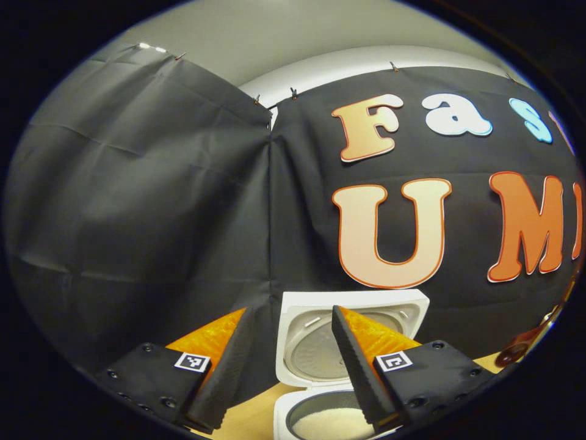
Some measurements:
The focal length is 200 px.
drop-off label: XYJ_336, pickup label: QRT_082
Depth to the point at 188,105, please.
approx. 0.560 m
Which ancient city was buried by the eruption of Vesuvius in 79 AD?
Pompeii was buried by that eruption, along with nearby Herculaneum.
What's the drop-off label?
The drop-off label is XYJ_336.
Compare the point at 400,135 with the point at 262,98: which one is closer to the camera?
the point at 400,135
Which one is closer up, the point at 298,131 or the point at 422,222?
the point at 422,222
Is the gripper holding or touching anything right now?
No, there's nothing between the fingers and they don't appear to be touching anything.
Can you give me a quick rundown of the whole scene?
A fisheye wrist view shows two orange-and-black gripper fingers with small square markers, in front of an open white rice cooker on a light wooden surface. Behind it hangs black sheeting decorated with big cutout letters in orange, cream and light blue.
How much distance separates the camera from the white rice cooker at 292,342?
approx. 0.228 m
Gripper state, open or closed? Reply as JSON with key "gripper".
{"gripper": "open"}
